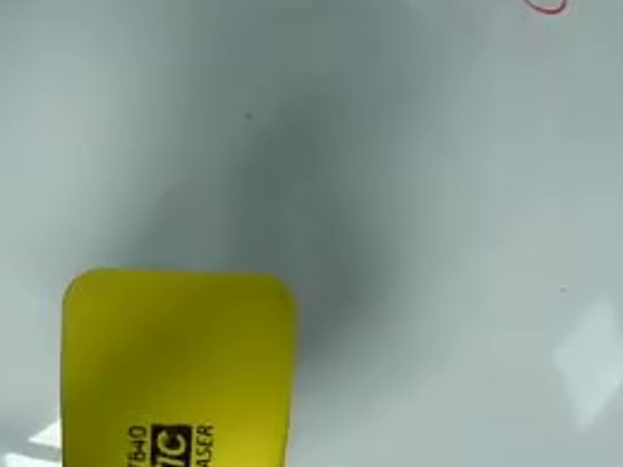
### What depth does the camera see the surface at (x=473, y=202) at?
20.1 centimeters

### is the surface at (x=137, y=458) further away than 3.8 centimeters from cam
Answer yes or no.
yes

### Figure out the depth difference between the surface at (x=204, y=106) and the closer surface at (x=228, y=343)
8.3 centimeters

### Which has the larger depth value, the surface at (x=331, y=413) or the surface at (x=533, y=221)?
the surface at (x=533, y=221)

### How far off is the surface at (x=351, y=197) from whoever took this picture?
18.5 centimeters

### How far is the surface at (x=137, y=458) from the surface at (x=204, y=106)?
12.6 centimeters

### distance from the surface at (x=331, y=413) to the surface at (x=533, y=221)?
11.9 centimeters

